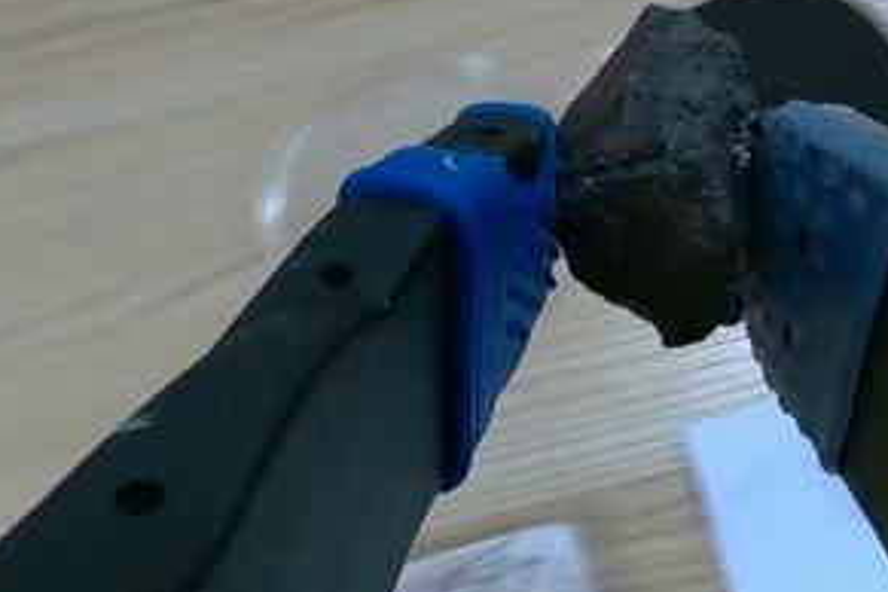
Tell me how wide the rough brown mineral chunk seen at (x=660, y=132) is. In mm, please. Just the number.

20

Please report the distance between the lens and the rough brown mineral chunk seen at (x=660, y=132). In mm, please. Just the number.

125

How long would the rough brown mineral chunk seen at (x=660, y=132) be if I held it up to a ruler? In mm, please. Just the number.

34

